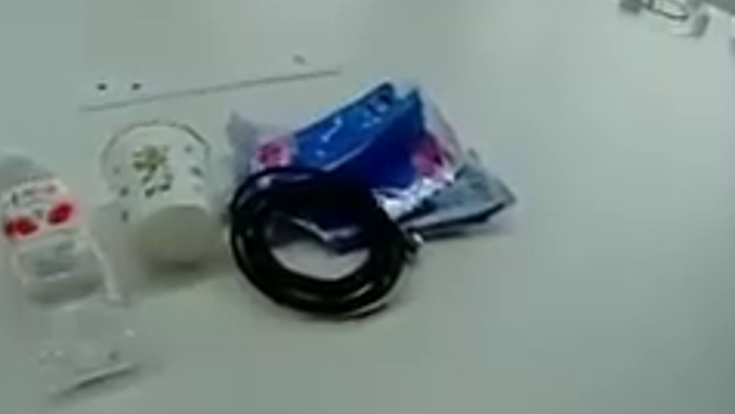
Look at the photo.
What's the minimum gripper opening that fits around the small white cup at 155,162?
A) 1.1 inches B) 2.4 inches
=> B) 2.4 inches
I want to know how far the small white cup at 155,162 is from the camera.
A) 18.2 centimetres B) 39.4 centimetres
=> B) 39.4 centimetres
